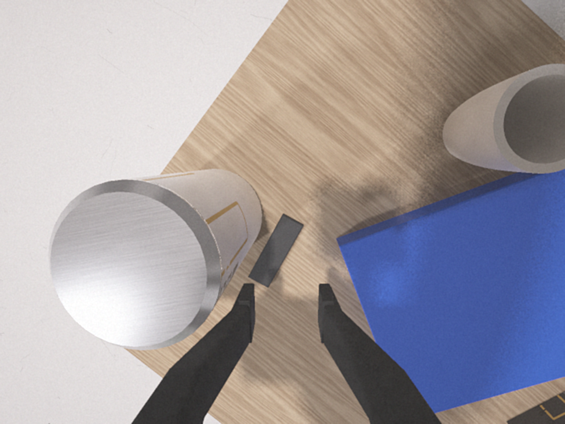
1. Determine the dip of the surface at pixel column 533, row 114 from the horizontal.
86°
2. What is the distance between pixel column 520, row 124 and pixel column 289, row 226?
0.154 m
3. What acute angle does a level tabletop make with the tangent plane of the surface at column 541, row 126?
87°
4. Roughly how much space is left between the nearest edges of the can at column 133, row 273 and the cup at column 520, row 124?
0.126 m
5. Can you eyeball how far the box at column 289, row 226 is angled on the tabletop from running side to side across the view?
62°
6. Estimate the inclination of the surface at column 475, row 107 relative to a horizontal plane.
88°
